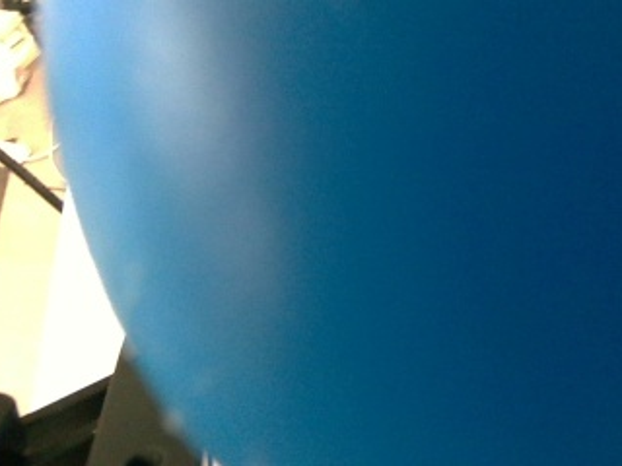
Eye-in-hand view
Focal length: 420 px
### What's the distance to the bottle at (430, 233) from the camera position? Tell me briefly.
Roughly 0.04 m.

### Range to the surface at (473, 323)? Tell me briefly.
The depth is 0.04 m.

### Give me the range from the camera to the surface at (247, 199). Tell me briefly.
Its depth is about 0.04 m.

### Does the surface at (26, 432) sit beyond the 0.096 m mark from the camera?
No.

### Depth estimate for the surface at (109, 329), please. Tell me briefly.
It's roughly 0.33 m from the lens.

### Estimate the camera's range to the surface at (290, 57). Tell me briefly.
Maybe 0.04 m.

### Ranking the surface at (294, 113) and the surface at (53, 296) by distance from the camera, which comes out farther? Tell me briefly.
The surface at (53, 296) sits farther back.

